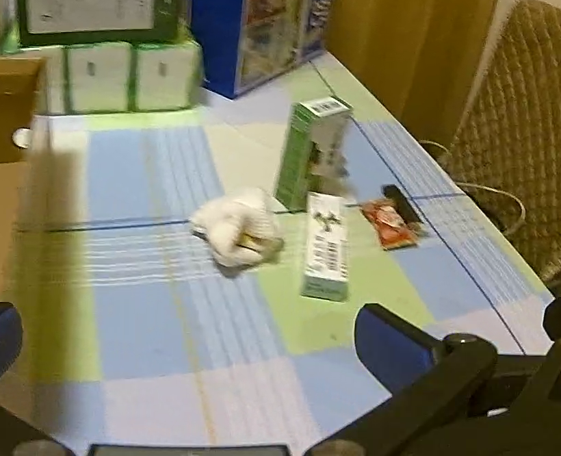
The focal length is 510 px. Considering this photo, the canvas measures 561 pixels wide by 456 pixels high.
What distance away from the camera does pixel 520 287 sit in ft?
1.688

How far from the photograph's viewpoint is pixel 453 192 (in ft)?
2.079

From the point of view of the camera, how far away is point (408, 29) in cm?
100.1

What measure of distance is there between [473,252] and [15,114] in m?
0.521

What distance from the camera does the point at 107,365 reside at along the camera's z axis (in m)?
0.363

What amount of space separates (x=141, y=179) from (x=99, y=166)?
52 millimetres

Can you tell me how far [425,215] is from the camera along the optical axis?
586 millimetres

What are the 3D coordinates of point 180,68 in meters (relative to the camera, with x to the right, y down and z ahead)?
(-0.124, -0.204, 0.623)

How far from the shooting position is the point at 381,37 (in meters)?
0.987

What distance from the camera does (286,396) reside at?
1.228 feet

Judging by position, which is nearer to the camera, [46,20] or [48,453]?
[48,453]

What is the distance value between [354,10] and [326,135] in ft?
1.780

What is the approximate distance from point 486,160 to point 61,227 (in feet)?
3.019

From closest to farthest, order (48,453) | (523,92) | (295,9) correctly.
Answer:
(48,453)
(295,9)
(523,92)

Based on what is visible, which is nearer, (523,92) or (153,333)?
(153,333)

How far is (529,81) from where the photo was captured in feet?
3.085

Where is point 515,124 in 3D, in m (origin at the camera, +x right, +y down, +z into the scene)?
(0.505, -0.204, 0.989)

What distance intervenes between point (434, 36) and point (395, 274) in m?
0.748

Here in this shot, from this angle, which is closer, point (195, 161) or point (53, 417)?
point (53, 417)

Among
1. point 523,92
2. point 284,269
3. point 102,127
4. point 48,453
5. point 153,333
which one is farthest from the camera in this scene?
point 523,92

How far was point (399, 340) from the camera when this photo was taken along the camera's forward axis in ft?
0.382

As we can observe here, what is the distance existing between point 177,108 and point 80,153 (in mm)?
158

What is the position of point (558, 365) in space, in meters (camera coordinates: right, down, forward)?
(0.053, 0.026, 0.083)
